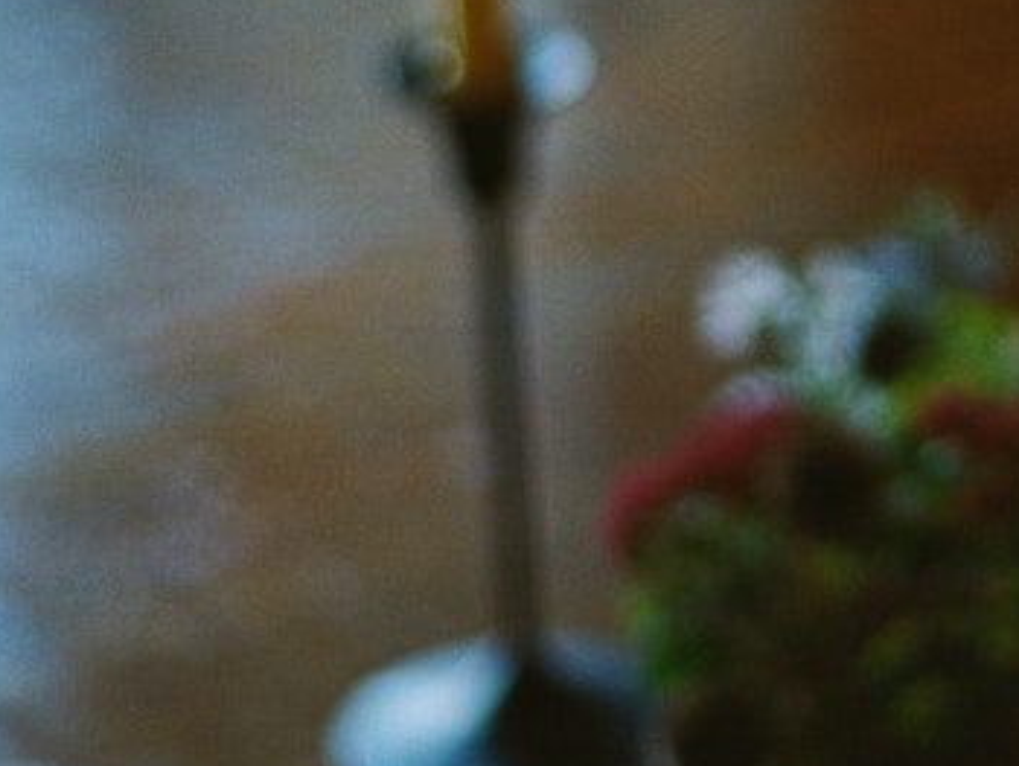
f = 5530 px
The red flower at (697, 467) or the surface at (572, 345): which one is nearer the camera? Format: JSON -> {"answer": "red flower at (697, 467)"}
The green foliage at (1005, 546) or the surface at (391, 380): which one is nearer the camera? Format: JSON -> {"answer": "green foliage at (1005, 546)"}
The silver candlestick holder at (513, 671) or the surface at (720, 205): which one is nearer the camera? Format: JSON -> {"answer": "silver candlestick holder at (513, 671)"}
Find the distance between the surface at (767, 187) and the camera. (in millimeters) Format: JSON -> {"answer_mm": 1876}
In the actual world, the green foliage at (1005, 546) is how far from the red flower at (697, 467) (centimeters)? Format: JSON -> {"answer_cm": 7.5}
